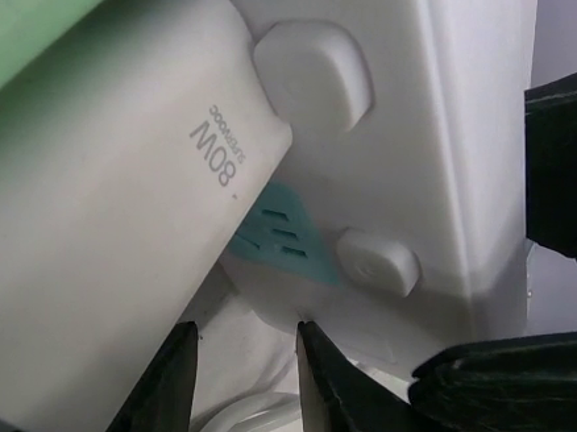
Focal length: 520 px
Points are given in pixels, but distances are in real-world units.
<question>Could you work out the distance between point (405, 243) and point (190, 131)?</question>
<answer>about 4.9 cm</answer>
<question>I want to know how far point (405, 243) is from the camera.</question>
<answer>about 9.9 cm</answer>
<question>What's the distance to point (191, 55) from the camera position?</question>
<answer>about 7.0 cm</answer>
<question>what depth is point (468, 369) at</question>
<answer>about 7.9 cm</answer>
